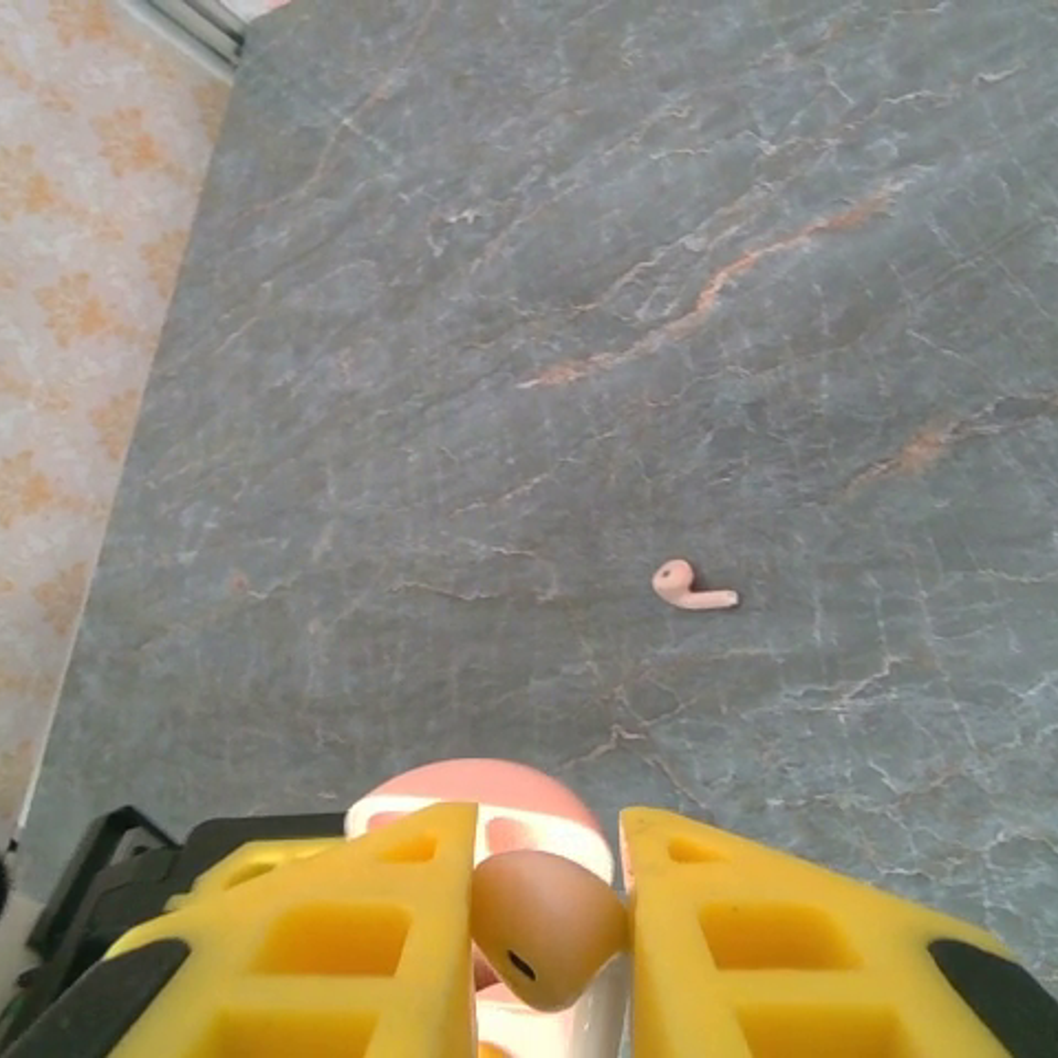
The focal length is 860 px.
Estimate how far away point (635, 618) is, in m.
0.341
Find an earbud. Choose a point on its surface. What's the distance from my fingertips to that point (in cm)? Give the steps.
Where the fingertips would meet: pixel (558, 845), depth ≈ 9.3 cm
Earbud: pixel (549, 924), depth ≈ 8.8 cm
Forward = object depth - fingertip depth = 8.8 - 9.3 = -0.5 cm
Right of the fingertips ≈ -0.1 cm
Down from the fingertips ≈ 0.6 cm
Straight-line distance = √(forward² + right² + down²) = √((-0.5)² + (-0.1)² + 0.6²) = 0.8 cm
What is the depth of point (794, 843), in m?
0.285
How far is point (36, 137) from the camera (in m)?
0.626
